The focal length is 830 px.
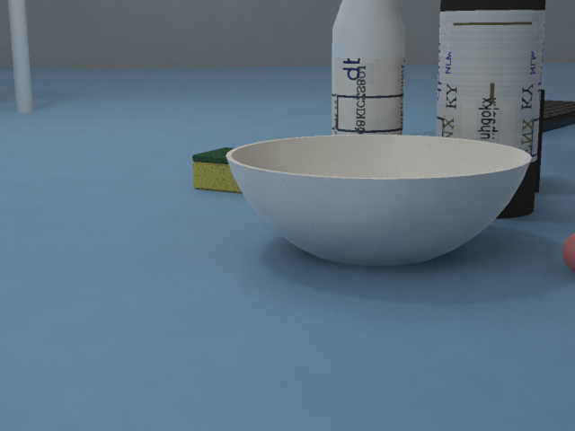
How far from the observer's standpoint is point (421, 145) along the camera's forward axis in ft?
1.969

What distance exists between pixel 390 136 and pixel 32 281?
276 millimetres

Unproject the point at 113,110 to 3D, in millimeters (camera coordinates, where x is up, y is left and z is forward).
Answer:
(186, 309, 1481)

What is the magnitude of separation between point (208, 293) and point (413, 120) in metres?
0.887

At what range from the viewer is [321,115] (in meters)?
1.373

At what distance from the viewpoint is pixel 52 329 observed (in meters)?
0.394

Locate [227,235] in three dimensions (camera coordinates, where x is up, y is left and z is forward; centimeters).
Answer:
(-1.4, 4.1, 57.2)

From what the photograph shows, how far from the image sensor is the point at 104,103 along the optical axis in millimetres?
1630

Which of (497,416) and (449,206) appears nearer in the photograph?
(497,416)

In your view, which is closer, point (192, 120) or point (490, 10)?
point (490, 10)

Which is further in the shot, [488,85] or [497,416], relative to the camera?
[488,85]

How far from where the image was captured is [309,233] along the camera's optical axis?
1.543ft

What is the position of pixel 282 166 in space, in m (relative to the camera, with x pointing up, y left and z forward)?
(0.034, 0.003, 0.585)

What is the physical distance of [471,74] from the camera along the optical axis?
0.599 meters

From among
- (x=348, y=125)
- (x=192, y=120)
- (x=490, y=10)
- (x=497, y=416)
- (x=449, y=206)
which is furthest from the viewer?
(x=192, y=120)

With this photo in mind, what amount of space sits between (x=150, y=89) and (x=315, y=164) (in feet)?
4.893

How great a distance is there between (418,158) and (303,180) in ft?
0.585

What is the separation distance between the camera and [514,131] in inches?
23.77

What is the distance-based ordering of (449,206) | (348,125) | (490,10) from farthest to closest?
(348,125), (490,10), (449,206)

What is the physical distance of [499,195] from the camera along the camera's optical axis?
464 millimetres

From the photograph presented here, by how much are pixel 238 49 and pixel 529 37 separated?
8.873ft

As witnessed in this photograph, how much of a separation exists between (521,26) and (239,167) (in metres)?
0.244

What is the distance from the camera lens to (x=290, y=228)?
478 millimetres
